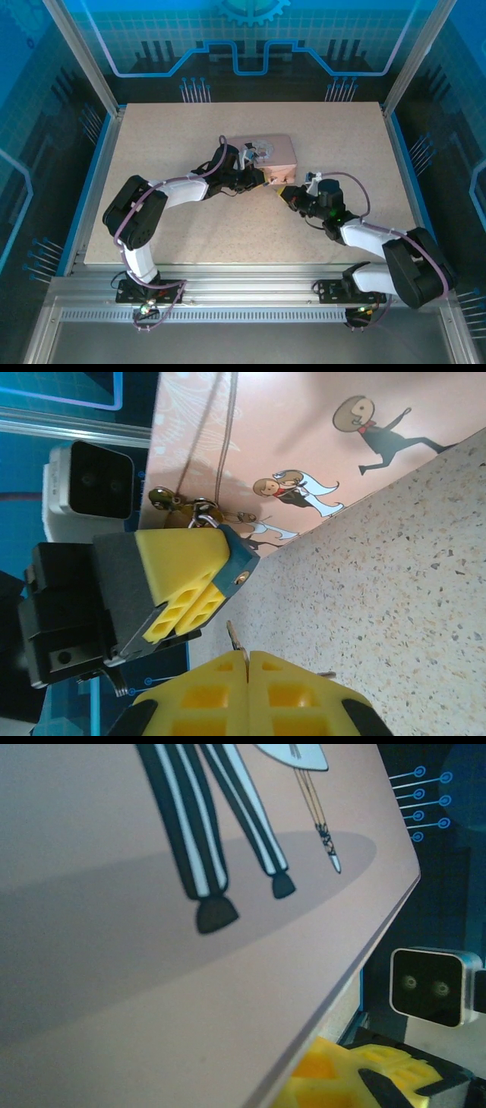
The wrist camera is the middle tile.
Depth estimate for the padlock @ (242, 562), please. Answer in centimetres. 12.8 cm from the camera.
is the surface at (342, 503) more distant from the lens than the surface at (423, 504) no
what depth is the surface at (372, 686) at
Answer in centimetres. 18.4 cm, roughly.
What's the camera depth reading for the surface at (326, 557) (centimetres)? I'd estimate 22.5 cm.
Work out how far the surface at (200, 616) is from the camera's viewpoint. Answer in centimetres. Estimated at 16.7 cm.
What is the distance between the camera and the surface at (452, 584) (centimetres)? Maybe 13.9 cm.
